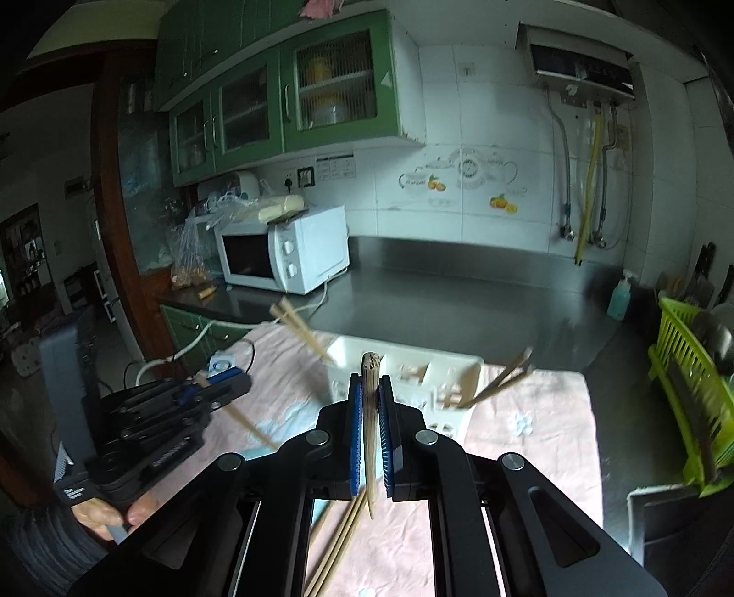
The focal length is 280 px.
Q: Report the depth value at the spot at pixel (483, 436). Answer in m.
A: Maybe 0.375 metres.
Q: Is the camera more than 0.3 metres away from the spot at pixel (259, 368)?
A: yes
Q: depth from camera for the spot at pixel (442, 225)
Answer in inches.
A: Its depth is about 38.4 inches.
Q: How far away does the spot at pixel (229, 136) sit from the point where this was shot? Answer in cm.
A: About 80.9 centimetres.
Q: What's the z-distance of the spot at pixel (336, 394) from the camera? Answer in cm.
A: It's 36.9 centimetres away.
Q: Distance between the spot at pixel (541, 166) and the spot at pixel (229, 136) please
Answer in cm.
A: Straight line: 111.1 centimetres.
